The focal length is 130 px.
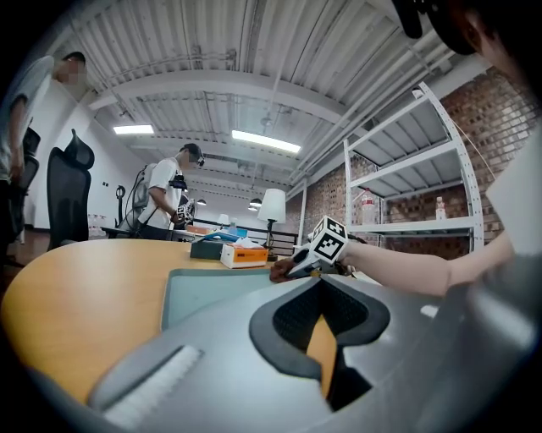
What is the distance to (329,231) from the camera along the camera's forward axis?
0.852 feet

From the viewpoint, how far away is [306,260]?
1.049 feet

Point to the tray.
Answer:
[202,291]

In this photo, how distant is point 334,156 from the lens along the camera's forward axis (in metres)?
2.566

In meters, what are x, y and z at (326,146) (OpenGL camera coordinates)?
(1.053, 1.355, -2.242)

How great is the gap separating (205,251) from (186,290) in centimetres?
27.1

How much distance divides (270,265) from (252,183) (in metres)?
4.199

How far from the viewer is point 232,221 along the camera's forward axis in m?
0.800

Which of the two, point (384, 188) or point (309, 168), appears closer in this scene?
point (384, 188)

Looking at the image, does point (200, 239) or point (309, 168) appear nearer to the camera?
point (200, 239)

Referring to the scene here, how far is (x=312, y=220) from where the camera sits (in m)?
3.136

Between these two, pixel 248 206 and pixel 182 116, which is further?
pixel 248 206

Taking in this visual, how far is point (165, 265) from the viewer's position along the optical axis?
282 millimetres

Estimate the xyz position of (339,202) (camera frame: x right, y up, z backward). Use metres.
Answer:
(1.273, 0.244, -2.298)

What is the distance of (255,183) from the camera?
4484 millimetres

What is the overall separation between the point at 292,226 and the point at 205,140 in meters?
3.545

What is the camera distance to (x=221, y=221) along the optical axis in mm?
2186

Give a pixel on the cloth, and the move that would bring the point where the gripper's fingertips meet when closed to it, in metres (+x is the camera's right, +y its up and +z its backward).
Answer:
(279,271), offset (0.011, -0.104, -0.231)

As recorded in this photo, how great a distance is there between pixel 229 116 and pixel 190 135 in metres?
1.386
